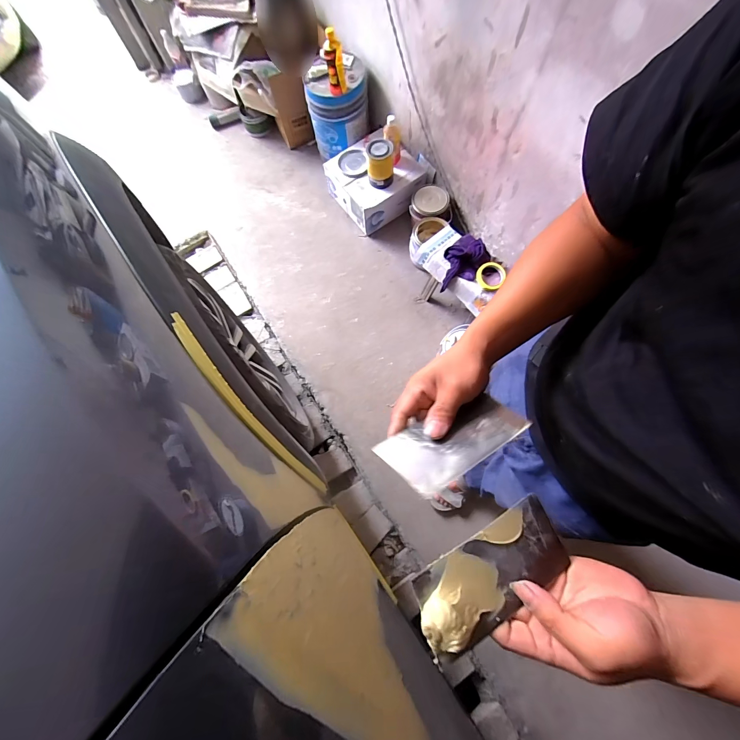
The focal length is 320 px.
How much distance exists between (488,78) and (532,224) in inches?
17.53

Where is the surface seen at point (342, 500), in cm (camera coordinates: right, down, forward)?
(-10.3, 49.1, 121.6)

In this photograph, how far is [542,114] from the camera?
873mm

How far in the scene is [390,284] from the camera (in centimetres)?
142.9

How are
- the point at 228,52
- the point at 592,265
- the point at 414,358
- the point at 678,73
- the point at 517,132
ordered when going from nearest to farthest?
the point at 678,73
the point at 592,265
the point at 517,132
the point at 414,358
the point at 228,52

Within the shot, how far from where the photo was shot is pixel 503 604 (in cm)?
26.3

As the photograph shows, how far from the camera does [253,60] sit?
142.7 centimetres

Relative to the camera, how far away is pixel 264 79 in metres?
1.473

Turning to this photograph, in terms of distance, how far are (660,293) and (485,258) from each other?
96.0 centimetres

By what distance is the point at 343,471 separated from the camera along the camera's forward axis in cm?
124.6

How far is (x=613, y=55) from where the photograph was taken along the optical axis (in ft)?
2.311

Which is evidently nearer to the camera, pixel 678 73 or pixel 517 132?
pixel 678 73

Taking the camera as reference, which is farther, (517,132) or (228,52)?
(228,52)

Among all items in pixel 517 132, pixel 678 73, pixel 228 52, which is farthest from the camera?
pixel 228 52

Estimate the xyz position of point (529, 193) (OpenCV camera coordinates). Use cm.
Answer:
(52.4, -58.0, 106.8)

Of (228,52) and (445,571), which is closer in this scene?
(445,571)

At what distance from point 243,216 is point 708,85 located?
169.3 cm

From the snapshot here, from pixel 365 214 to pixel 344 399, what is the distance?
792 millimetres

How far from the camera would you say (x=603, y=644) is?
223 millimetres

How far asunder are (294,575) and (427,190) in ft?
4.770

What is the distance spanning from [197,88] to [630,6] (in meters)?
1.955

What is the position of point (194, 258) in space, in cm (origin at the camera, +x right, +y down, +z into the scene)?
(-81.6, -52.1, 151.1)

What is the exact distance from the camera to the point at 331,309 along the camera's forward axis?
140.4 cm
